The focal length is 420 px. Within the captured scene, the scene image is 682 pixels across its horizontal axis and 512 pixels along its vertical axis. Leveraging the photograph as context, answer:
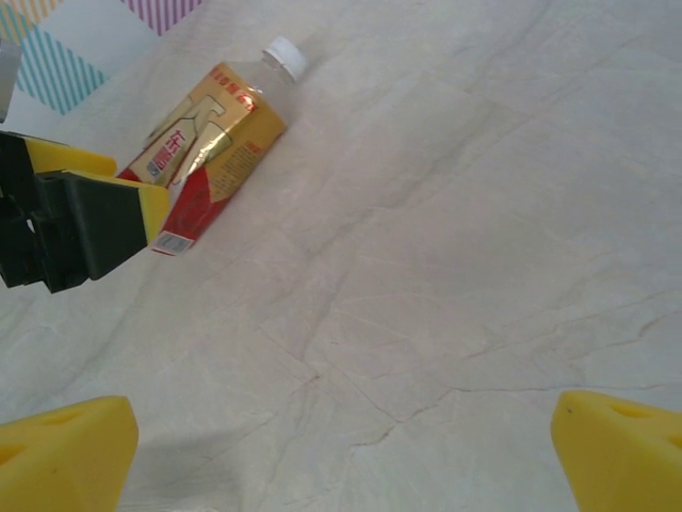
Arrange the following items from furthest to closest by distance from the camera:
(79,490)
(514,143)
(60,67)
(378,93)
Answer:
(60,67) > (378,93) > (514,143) > (79,490)

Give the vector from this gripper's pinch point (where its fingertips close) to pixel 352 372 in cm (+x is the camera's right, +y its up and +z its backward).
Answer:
(0.8, -3.4, -15.7)

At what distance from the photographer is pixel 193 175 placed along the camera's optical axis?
29.1 centimetres

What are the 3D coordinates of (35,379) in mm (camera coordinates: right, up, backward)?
(-284, -115, -392)

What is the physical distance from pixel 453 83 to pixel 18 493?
0.29 metres

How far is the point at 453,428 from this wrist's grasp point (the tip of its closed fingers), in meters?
0.15

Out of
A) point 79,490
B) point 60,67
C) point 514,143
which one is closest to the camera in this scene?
point 79,490

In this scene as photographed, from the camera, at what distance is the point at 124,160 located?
0.43 meters

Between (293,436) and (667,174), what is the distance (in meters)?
0.25

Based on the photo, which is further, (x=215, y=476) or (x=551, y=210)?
(x=215, y=476)

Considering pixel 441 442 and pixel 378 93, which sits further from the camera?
pixel 378 93

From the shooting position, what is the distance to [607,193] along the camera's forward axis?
0.21 m

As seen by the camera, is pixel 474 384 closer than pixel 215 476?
Yes

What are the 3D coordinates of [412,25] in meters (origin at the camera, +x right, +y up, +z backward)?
(0.057, 0.171, -0.307)

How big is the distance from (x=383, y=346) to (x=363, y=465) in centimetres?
6.6

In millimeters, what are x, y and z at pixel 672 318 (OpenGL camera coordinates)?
(152, -28, -187)

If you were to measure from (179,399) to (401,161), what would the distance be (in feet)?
0.76

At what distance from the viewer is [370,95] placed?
0.31 metres

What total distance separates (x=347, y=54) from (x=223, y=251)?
18.3cm

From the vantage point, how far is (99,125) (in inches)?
18.74

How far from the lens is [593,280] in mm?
206

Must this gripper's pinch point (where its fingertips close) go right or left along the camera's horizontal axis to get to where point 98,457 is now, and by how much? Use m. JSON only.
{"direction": "left", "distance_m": 0.048}

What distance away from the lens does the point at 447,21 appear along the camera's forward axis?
0.29 meters

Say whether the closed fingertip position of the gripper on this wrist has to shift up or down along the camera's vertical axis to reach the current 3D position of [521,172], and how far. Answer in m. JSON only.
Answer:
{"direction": "up", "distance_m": 0.084}

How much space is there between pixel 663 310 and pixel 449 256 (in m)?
0.10

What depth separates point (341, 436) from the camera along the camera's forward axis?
242 millimetres

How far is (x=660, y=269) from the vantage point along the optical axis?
0.640ft
